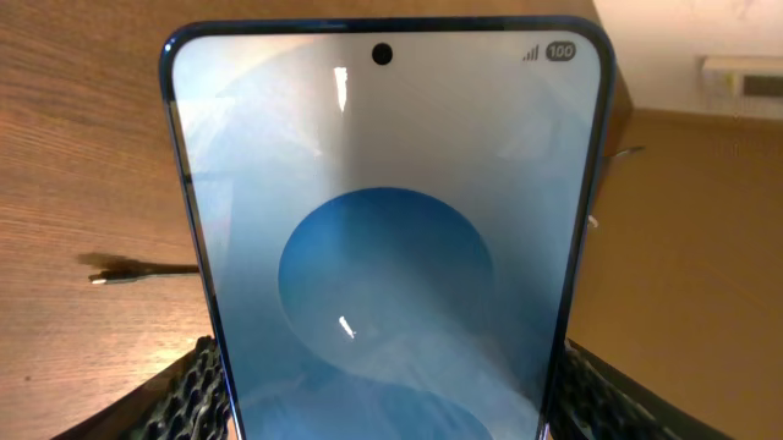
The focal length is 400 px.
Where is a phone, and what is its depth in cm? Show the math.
Location: (387, 139)
Opposite edges: (192, 230), (584, 227)
Apparent span = √((584 - 192)² + (230 - 227)²) = 392 px
Actual span ≈ 7.7 cm
Depth = focal length · actual span / apparent span = 400 · 7.7 / 392 = 7.9 cm
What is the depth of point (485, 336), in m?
0.086
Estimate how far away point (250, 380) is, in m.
0.090
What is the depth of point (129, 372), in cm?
28.6
